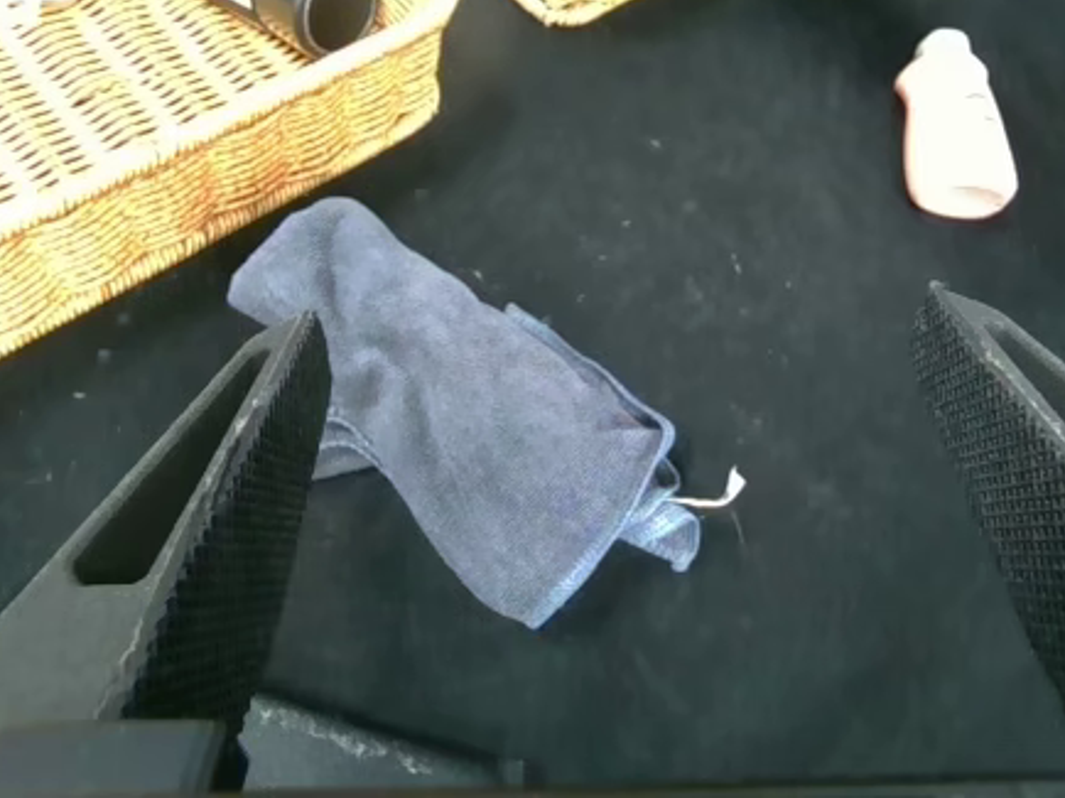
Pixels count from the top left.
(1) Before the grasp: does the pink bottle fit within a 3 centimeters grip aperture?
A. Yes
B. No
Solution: B
